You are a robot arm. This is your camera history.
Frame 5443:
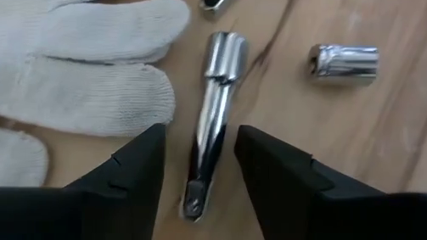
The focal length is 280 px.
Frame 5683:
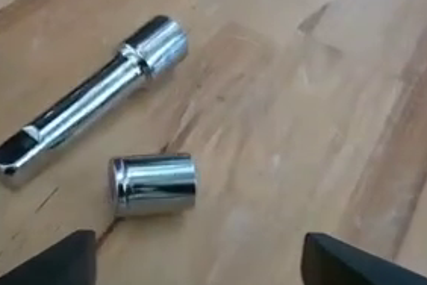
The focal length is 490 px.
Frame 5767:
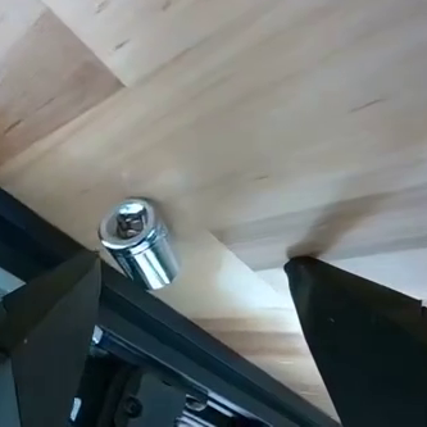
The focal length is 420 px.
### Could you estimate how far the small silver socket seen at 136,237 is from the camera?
Approx. 9.5 cm.

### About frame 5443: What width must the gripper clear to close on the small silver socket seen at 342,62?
Approx. 1.4 cm.

